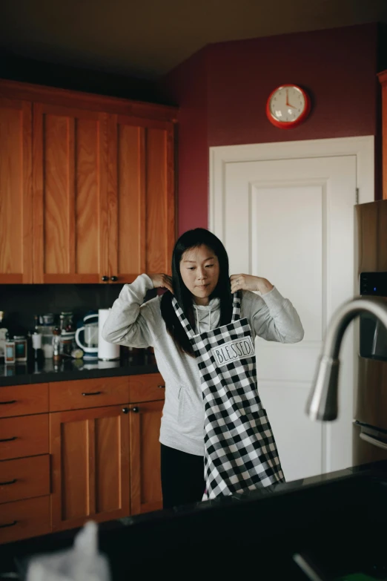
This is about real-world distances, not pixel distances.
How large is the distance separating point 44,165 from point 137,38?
2.79 ft

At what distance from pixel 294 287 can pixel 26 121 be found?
165 centimetres

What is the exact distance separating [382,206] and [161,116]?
146 cm

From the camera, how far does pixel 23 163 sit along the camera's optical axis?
2.76 m

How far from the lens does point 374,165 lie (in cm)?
265

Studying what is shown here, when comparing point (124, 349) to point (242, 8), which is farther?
point (124, 349)

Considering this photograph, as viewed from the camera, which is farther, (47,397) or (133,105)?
(133,105)

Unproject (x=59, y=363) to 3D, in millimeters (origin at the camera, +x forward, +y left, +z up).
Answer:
(2830, 714, -392)

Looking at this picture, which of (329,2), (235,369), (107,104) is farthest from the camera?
(107,104)

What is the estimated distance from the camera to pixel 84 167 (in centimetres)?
292

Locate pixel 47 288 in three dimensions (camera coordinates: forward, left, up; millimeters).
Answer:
(3156, 871, 13)

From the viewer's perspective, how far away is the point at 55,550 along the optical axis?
0.89 metres

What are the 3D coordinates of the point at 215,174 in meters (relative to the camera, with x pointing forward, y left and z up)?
(2.92, -0.12, 0.64)

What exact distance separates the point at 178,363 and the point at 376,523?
2.67 feet

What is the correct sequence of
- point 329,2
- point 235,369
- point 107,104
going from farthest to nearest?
point 107,104 > point 329,2 > point 235,369

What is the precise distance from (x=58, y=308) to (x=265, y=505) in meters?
2.34

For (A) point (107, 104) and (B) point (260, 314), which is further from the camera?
(A) point (107, 104)

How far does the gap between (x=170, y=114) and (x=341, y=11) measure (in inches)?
42.7

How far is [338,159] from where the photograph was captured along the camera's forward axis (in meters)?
2.72

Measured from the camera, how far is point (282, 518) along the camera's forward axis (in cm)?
109

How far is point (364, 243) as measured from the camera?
2432 millimetres

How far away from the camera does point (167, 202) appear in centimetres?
314

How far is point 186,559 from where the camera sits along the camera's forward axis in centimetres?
98
